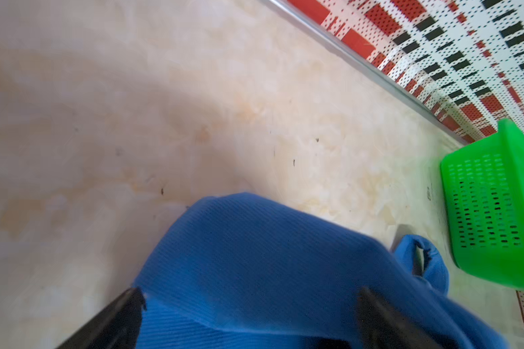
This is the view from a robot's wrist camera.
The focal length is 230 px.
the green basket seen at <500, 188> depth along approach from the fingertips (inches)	9
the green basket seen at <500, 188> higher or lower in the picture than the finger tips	higher
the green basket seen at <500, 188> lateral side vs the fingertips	right
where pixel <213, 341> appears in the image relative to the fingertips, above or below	below
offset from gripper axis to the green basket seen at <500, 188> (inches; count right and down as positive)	15, 3
